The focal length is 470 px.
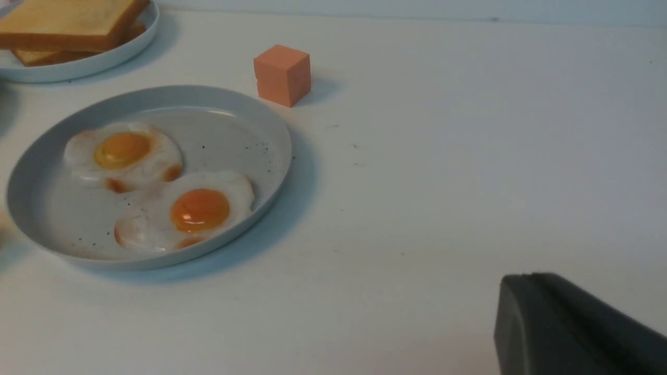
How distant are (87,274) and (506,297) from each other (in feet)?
0.860

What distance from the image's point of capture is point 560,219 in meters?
0.315

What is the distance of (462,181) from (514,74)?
16.8 cm

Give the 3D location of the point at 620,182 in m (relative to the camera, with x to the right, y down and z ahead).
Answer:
(0.198, -0.010, 0.341)

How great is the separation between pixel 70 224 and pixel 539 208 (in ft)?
1.015

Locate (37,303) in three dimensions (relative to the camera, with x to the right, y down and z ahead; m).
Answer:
(-0.172, 0.061, 0.267)

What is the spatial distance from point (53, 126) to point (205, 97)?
112mm

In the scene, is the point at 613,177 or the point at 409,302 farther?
the point at 613,177

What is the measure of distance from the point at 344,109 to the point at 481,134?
0.117 metres

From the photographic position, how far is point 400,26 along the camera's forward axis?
0.523 m

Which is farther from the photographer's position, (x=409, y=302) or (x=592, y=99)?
(x=592, y=99)

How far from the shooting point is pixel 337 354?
0.246m

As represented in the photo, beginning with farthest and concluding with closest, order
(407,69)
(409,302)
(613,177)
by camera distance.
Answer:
(407,69) → (613,177) → (409,302)

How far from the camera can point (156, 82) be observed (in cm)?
43.9

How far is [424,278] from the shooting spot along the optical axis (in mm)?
280

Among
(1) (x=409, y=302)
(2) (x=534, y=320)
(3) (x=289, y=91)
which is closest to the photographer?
(2) (x=534, y=320)

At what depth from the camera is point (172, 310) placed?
265mm

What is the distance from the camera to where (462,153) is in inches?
14.39

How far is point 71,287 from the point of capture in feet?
0.903

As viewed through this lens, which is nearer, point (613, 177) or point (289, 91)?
point (613, 177)

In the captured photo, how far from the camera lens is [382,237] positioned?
304mm

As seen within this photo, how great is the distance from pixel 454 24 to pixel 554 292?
485 millimetres

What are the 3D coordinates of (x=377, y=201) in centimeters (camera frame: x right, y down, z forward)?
(2.3, 0.4, 32.7)
